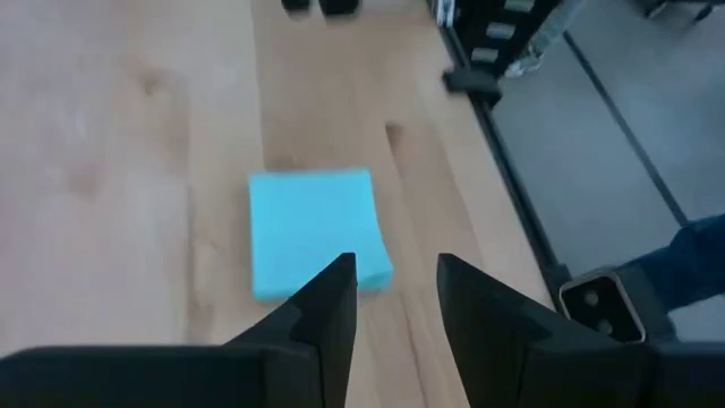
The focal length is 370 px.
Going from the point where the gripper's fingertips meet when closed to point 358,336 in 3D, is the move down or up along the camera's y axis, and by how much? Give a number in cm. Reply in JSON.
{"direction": "down", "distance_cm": 5.3}

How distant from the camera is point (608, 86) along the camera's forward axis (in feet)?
7.150

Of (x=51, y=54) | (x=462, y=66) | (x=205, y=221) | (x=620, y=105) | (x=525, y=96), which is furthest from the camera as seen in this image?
(x=620, y=105)

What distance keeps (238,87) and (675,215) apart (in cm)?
219.5

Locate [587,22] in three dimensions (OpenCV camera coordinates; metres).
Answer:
(1.546, -1.293, 2.529)

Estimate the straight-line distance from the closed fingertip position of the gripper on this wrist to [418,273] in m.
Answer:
0.131

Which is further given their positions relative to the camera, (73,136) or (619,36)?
(619,36)

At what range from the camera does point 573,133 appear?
6.116 feet

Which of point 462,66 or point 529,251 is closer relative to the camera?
point 529,251

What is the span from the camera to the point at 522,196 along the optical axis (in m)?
0.294

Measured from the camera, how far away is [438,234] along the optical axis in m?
0.255

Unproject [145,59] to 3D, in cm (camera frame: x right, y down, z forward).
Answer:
(-15.7, -10.6, 25.9)

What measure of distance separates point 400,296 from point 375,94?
169 millimetres

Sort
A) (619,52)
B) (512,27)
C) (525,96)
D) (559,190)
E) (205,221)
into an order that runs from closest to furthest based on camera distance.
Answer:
(205,221) < (512,27) < (559,190) < (525,96) < (619,52)

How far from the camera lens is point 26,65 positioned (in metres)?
0.232

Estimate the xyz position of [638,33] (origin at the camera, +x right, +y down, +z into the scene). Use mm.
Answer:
(2001, -1278, 2661)

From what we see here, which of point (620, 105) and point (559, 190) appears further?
point (620, 105)

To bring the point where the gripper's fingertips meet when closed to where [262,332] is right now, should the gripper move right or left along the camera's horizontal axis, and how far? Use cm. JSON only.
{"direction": "left", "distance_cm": 2.8}

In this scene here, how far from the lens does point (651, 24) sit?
9.195ft

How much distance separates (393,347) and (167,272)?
0.430 feet

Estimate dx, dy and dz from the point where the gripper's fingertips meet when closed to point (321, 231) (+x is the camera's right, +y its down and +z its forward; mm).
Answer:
(-36, -5, 108)

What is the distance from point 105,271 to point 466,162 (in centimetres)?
25.1

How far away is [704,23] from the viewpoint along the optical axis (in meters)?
3.069

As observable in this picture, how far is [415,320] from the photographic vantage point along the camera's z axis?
0.220 metres

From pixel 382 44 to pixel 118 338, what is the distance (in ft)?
0.994

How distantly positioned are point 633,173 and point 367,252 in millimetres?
2114

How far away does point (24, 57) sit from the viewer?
23.5cm
